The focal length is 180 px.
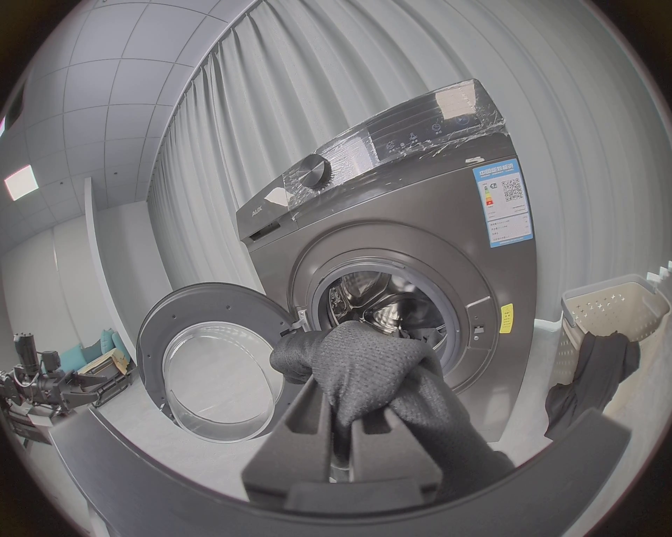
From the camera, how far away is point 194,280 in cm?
200.2

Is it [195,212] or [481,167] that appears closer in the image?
[481,167]

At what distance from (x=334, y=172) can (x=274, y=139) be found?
38.36 inches

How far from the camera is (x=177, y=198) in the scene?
68.77 inches

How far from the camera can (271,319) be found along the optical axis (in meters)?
0.41

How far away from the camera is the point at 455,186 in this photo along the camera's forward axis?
8.26 inches

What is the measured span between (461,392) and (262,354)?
0.46 meters

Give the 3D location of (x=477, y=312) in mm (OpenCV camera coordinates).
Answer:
(234, 73, 250)

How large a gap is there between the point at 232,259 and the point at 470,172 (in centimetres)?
159.8

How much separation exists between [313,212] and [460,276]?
27.8cm

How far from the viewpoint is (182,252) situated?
202.5cm

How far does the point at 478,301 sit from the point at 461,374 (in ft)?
0.57

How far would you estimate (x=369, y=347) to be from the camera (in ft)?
0.22

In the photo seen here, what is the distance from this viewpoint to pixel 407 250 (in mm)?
283

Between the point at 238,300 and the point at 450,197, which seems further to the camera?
the point at 238,300

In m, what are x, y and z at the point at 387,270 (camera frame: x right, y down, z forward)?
(0.087, 0.004, 0.306)

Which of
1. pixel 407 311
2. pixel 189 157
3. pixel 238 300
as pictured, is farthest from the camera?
pixel 189 157

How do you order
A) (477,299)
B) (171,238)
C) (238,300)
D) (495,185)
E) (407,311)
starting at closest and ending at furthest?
(495,185)
(477,299)
(238,300)
(407,311)
(171,238)

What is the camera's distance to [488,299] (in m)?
0.23

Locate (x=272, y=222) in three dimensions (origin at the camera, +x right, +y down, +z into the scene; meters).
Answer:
(-0.143, -0.102, 0.384)

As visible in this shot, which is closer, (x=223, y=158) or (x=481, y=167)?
(x=481, y=167)

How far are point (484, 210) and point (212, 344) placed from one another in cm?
56.0

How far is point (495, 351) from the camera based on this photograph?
0.799 feet
